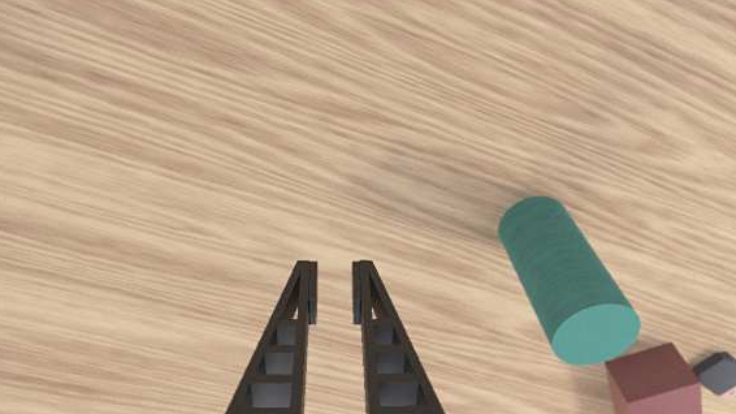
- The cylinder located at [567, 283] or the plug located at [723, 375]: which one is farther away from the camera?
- The plug.
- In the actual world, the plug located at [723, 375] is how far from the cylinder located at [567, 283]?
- 0.217 meters.
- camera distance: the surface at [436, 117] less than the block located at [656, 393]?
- Yes.
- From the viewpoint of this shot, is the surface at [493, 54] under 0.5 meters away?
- Yes.
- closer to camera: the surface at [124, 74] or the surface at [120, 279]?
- The surface at [124, 74].
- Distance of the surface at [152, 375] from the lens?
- 0.337 meters.
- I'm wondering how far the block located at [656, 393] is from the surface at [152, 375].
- 0.305 meters.
